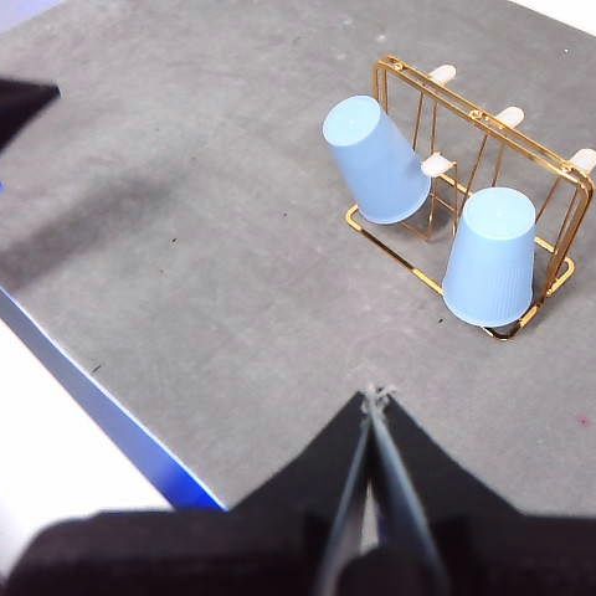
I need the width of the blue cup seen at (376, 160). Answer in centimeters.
About 6.3 cm.
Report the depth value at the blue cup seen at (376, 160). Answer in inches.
About 18.2 in.
